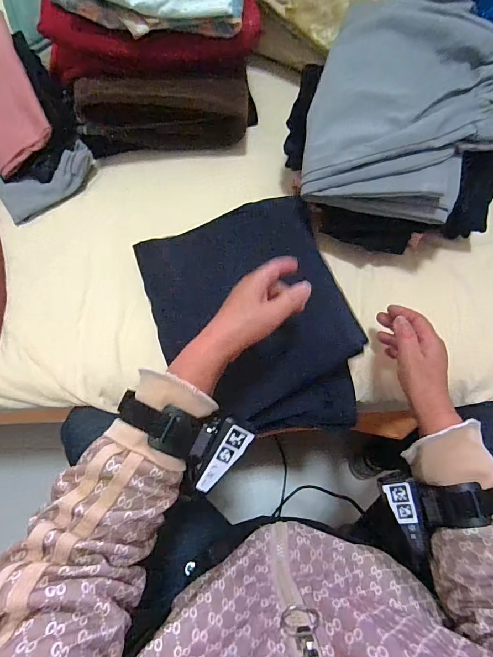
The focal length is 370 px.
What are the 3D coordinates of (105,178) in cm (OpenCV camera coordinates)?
(-22.0, -23.2, 59.6)

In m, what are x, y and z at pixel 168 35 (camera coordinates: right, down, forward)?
(-0.098, -0.364, 0.487)

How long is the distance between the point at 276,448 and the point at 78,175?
685 millimetres

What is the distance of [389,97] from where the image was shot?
45.1cm

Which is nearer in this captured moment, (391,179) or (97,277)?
(391,179)

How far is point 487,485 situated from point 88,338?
473 mm

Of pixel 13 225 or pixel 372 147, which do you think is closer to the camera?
pixel 372 147

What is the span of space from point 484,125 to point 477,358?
0.276 m

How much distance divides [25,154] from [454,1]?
0.585 meters

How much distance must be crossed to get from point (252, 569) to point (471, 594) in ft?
0.601

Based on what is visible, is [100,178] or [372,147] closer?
[372,147]

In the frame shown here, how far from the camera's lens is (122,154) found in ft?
2.004

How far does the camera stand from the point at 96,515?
0.250m

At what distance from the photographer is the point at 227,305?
0.341 m

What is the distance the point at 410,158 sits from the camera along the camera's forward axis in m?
0.430

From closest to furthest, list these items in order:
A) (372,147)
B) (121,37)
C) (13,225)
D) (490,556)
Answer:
(490,556) → (372,147) → (121,37) → (13,225)

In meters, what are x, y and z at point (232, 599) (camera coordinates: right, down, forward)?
(-0.010, 0.188, 0.248)

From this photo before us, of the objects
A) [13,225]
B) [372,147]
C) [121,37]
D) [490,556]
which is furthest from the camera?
[13,225]

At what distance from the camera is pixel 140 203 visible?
581 millimetres

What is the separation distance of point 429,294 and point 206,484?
0.399 m

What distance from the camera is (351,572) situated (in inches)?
11.36

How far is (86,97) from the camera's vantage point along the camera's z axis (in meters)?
0.513

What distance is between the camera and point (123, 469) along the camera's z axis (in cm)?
26.1
